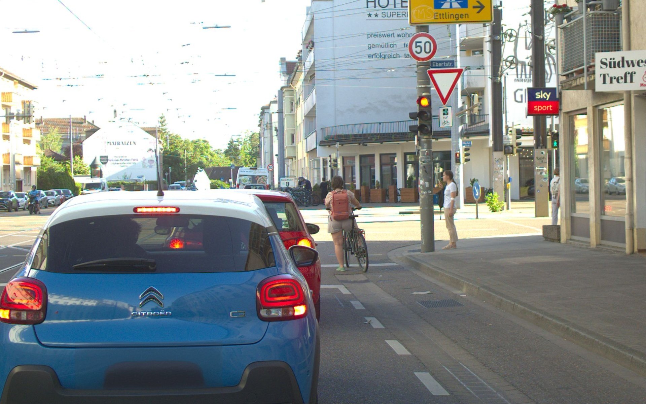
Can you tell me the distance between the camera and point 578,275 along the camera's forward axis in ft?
52.7

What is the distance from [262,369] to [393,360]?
15.3 feet

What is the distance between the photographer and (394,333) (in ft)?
39.4

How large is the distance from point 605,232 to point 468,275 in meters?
4.88

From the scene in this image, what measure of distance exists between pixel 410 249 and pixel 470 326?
13.2m

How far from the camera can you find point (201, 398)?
5526mm

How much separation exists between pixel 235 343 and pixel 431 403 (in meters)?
2.90

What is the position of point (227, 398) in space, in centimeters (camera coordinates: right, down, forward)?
(-45, 97, 560)

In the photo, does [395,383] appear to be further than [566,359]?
No

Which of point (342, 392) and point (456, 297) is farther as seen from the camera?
point (456, 297)

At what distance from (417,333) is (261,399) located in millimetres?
6617

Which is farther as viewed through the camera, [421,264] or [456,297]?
[421,264]

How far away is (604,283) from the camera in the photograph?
14842 millimetres

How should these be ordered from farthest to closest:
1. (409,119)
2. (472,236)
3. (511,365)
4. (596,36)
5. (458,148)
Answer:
(409,119) → (458,148) → (472,236) → (596,36) → (511,365)

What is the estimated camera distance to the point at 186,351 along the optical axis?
5.57 metres

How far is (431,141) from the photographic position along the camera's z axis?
6934 cm

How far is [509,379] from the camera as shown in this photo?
9.10 metres

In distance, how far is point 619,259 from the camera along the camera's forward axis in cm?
1863

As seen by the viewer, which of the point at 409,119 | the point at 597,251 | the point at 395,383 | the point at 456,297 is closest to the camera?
the point at 395,383

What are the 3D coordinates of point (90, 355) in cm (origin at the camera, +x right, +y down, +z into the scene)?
(-110, 75, 553)

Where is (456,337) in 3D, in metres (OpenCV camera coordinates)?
(1.36, 1.39, 11.56)

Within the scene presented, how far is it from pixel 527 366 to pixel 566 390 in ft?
3.68

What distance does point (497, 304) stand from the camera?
14378 mm
